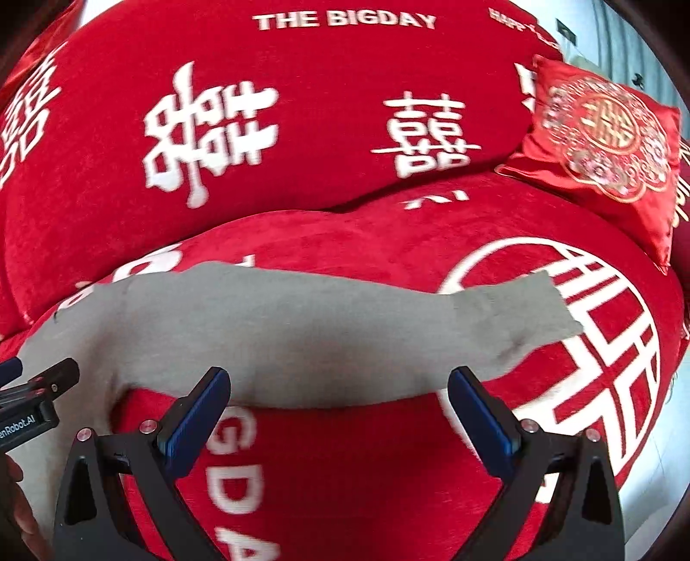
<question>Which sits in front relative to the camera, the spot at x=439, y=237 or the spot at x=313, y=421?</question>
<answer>The spot at x=313, y=421, it seems.</answer>
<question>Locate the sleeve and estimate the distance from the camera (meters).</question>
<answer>x=496, y=319, 0.172 meters</answer>
